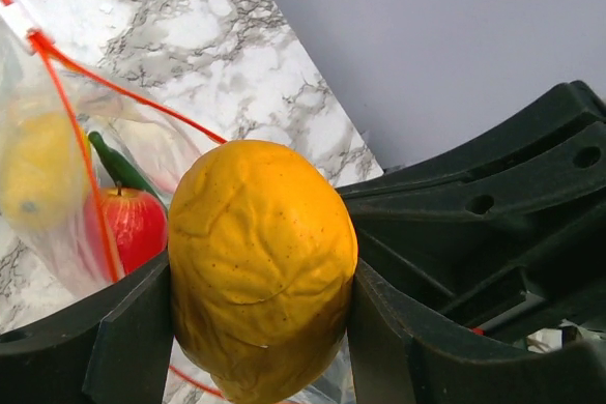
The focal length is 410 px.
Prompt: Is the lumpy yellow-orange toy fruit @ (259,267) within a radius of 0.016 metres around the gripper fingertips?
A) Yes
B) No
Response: B

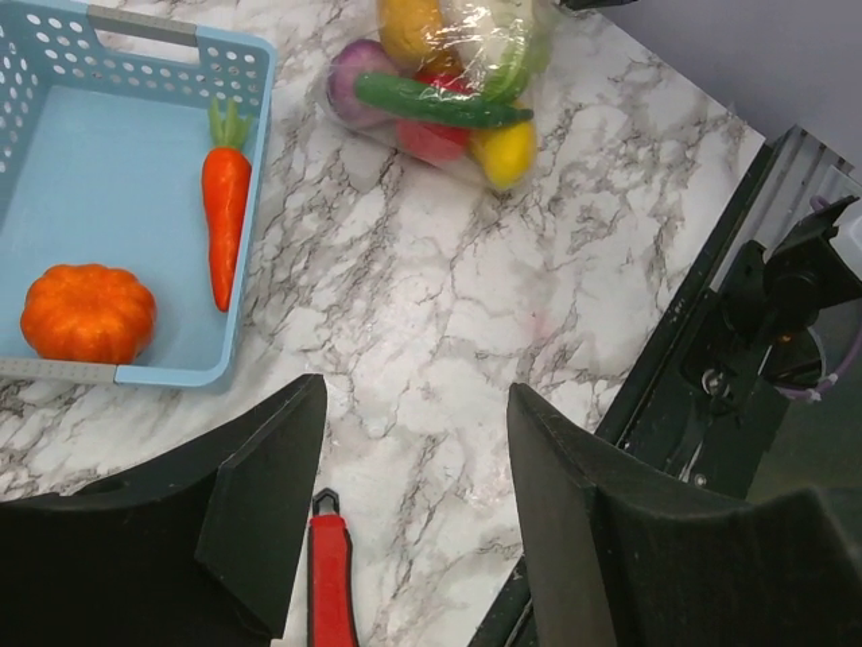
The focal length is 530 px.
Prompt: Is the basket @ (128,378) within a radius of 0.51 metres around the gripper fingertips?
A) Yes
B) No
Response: A

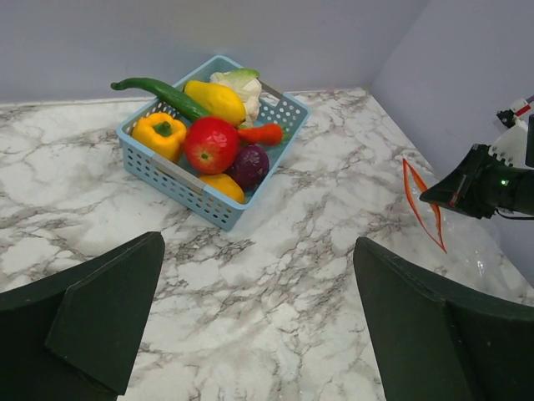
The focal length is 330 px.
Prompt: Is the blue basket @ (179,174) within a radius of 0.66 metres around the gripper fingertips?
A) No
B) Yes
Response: B

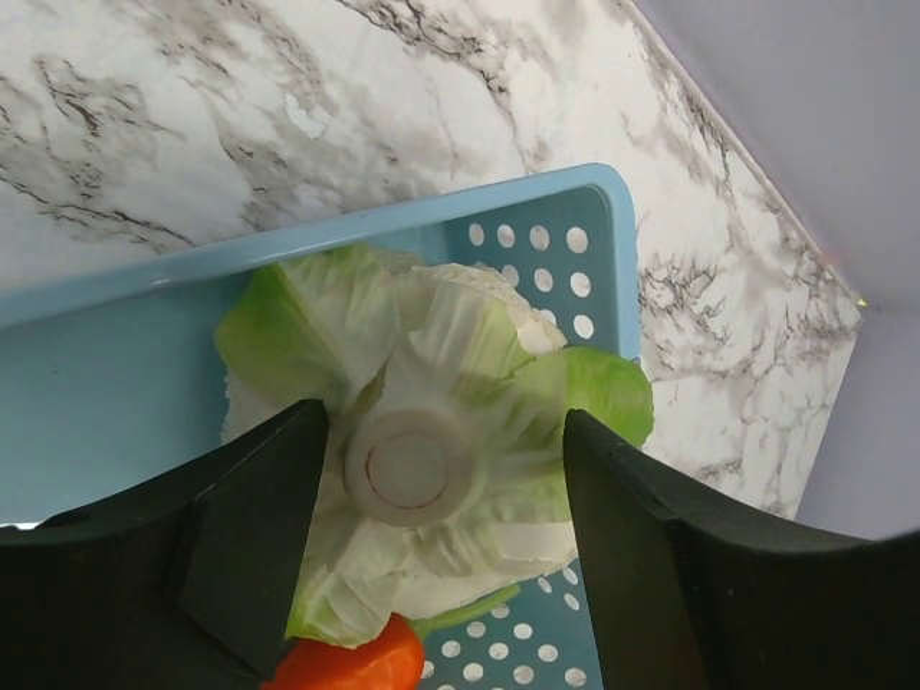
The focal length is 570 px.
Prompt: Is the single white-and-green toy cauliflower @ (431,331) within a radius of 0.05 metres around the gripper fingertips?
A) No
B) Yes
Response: B

